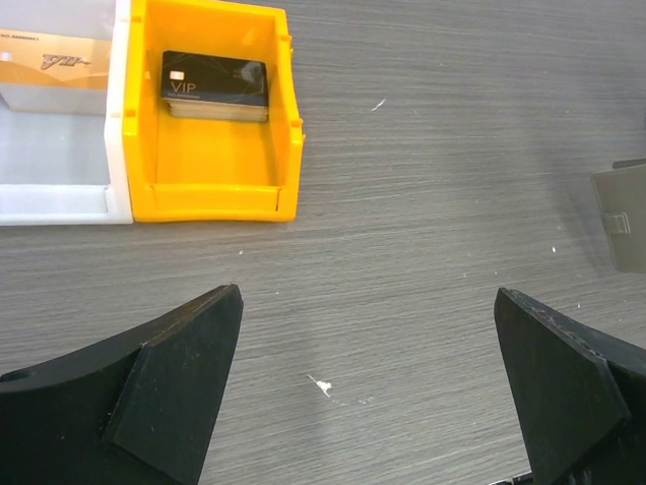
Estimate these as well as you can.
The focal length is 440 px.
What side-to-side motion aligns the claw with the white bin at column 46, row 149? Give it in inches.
Left 10.3 in
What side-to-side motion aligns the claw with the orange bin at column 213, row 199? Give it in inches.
Left 4.7 in
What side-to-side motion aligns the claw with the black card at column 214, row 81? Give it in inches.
Left 5.4 in
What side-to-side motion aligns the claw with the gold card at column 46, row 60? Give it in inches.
Left 10.1 in
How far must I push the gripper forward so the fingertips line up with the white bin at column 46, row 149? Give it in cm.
About 20.0 cm
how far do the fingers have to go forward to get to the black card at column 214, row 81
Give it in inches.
About 11.0 in
